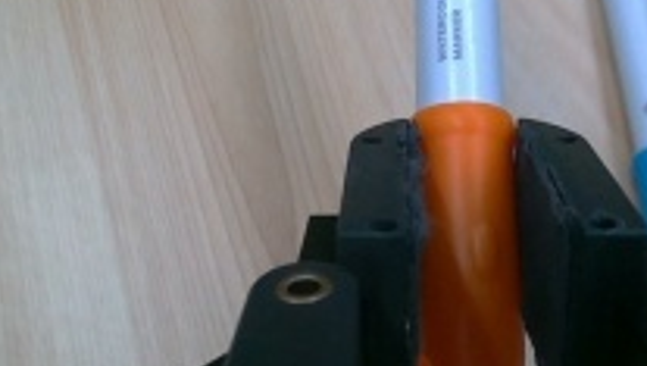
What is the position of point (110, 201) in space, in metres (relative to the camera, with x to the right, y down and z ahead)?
(-0.053, 0.004, 0.183)

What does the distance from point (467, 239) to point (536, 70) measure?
11.8cm

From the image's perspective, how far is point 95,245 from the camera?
17.8 cm

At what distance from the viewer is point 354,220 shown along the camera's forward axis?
0.256ft

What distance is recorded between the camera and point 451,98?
10.8 centimetres

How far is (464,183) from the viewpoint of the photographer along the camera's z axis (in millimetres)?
97

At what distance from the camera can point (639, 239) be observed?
0.230ft

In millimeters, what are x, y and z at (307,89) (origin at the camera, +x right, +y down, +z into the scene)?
(-4, -27, 195)

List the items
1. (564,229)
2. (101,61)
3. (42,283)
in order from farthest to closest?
(101,61)
(42,283)
(564,229)

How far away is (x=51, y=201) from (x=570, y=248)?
5.75 inches

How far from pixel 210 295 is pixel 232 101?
5.5cm

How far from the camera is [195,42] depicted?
0.664 ft

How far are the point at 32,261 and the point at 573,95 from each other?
150 mm

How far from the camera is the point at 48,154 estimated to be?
18.9 cm

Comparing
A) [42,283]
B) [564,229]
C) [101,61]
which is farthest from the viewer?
[101,61]

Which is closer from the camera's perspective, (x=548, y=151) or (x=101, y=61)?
(x=548, y=151)

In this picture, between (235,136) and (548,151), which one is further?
(235,136)

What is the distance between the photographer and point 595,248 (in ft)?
0.233

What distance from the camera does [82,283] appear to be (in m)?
0.174

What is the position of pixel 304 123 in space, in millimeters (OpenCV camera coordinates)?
(-5, -17, 190)

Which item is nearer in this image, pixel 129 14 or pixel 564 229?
pixel 564 229

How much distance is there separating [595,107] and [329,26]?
0.270ft
